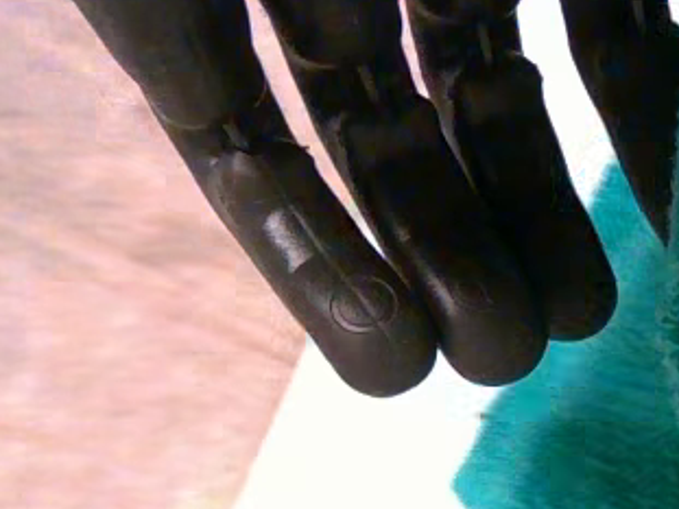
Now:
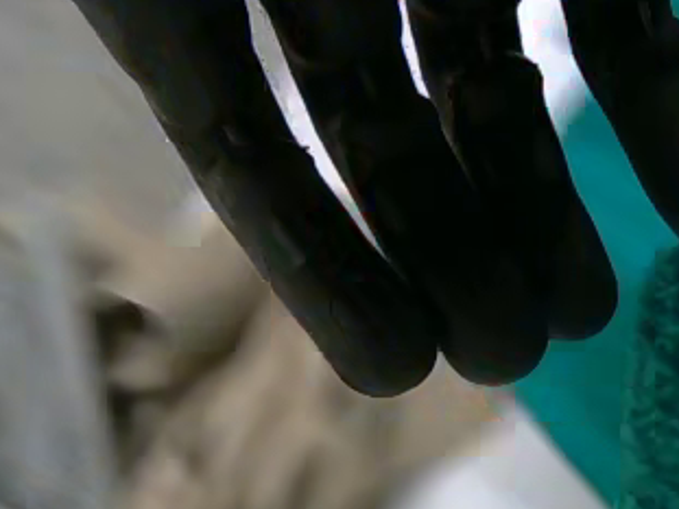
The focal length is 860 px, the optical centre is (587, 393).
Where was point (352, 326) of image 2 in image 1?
moved
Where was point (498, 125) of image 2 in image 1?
moved
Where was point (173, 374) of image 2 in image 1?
out of view
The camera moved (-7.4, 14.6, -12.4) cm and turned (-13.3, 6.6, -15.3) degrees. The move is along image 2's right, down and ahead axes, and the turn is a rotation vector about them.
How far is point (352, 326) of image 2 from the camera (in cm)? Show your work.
Match in image 1: it moved, so can't triangulate
Depth ~ 12.0 cm
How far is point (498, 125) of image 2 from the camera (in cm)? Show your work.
Match in image 1: it moved, so can't triangulate
Depth ~ 13.6 cm
